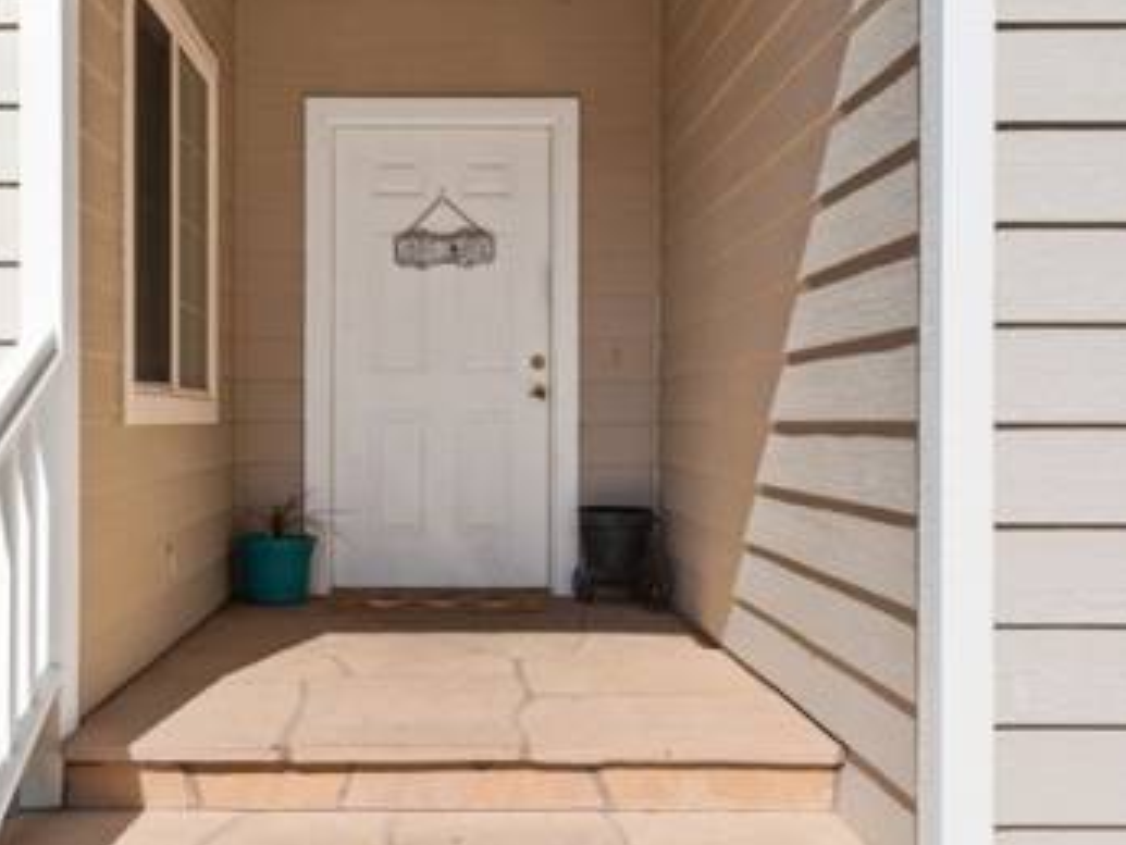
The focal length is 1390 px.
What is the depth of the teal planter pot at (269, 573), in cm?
495.7
